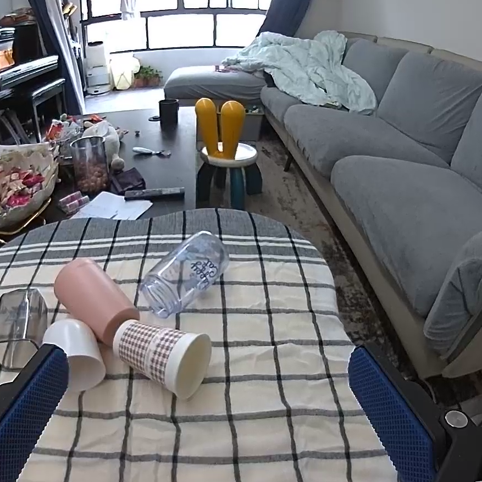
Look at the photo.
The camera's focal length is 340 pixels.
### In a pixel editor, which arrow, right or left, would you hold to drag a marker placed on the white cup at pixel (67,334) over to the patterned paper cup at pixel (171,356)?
right

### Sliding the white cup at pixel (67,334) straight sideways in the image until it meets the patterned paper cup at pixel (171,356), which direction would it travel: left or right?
right

